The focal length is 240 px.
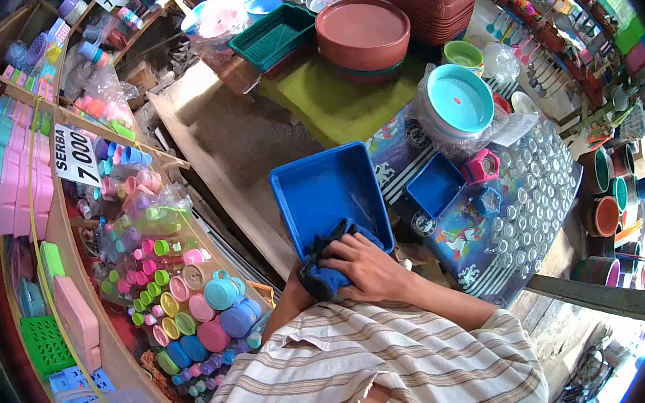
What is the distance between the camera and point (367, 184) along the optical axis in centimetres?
42.1

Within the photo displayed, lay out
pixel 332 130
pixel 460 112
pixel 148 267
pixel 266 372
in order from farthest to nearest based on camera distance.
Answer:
pixel 332 130, pixel 460 112, pixel 148 267, pixel 266 372

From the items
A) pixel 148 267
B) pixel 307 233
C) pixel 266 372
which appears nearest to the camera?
pixel 266 372

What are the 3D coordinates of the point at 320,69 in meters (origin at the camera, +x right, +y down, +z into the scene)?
(-0.006, -0.643, 1.037)

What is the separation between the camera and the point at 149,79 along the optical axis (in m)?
1.808

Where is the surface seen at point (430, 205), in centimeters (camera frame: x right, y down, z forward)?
(42.5, 1.8, 86.9)

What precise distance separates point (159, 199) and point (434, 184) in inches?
40.73

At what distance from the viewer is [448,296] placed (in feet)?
1.145

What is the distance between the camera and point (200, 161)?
145.2 cm

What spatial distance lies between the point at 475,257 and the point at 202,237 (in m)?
1.161

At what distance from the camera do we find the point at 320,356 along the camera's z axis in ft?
0.938

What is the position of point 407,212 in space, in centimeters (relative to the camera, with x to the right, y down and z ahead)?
(35.9, 4.8, 96.1)

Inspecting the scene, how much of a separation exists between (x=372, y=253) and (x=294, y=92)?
35.33 inches

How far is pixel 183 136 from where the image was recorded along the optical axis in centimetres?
149.0

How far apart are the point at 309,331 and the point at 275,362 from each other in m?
0.097

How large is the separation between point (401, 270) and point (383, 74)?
38.42 inches

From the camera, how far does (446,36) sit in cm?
83.1

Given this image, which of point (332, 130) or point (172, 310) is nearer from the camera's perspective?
point (172, 310)

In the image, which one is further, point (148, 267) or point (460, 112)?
point (460, 112)

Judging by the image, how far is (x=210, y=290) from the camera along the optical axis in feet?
2.203

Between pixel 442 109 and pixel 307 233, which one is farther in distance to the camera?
pixel 442 109

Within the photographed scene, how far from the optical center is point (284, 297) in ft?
1.478

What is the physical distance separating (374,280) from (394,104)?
2.879ft
